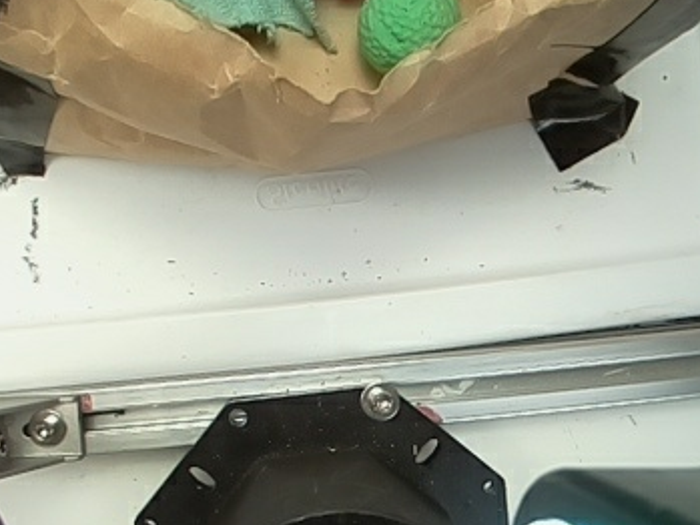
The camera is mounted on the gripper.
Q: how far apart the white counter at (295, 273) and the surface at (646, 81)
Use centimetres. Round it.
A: Around 18 centimetres
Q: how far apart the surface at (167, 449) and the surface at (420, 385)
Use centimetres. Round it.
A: Around 12 centimetres
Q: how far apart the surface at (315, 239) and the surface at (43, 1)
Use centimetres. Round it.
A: Around 16 centimetres
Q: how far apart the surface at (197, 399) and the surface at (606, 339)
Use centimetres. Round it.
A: Around 19 centimetres
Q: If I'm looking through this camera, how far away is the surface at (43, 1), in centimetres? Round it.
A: Around 16 centimetres
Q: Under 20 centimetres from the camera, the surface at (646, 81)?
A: No
